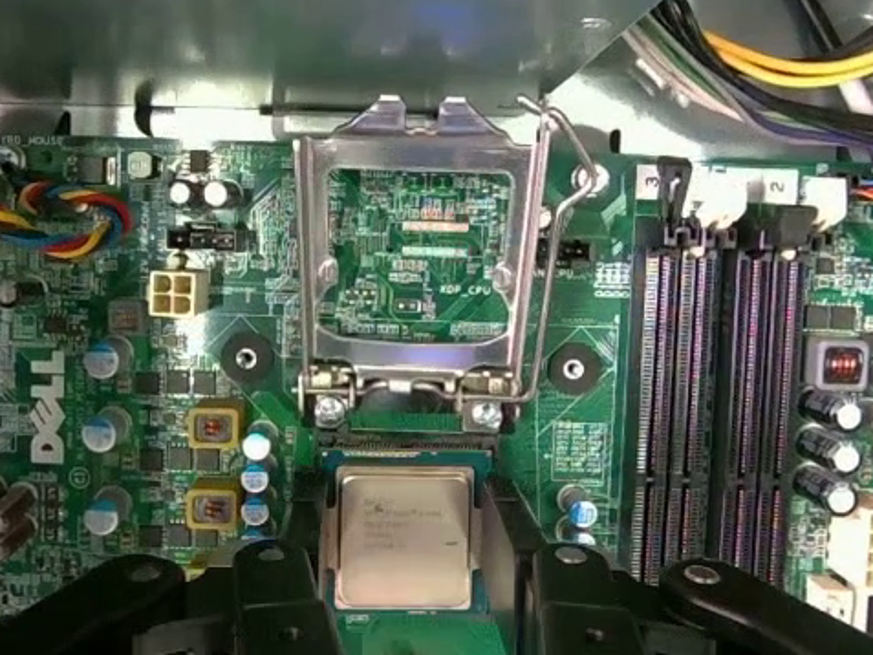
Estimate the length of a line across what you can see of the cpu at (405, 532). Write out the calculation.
Real size ~ 3.2 cm
Endpoints: (405, 467), (405, 610)
Apparent size = 610 - 467 = 143 px
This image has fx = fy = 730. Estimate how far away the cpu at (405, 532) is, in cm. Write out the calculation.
Distance = focal length * real size / apparent size = 730 * 3.2 / 143 = 16.3 cm
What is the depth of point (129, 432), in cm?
16.8
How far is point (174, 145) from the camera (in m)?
0.163
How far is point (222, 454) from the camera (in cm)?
16.7
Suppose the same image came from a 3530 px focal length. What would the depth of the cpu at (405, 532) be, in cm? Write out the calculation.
Distance = focal length * real size / apparent size = 3530 * 3.2 / 143 = 79.0 cm
